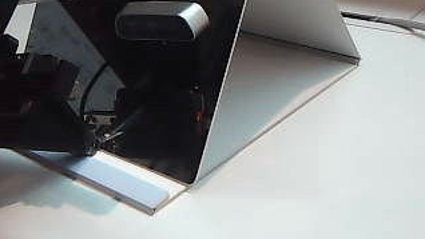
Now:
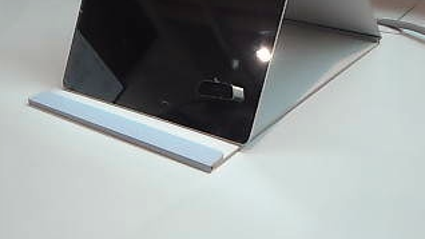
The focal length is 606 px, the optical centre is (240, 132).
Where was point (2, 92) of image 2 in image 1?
hidden
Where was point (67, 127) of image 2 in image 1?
hidden
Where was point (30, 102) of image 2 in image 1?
hidden
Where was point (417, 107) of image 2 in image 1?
out of view
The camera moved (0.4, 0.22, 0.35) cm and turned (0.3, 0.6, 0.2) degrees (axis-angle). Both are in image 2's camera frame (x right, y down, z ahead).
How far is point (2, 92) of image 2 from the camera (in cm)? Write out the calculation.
Match in image 1: hidden, so can't triangulate
Estimated depth ≈ 53.3 cm
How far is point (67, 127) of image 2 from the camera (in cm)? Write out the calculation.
Match in image 1: hidden, so can't triangulate
Estimated depth ≈ 47.3 cm
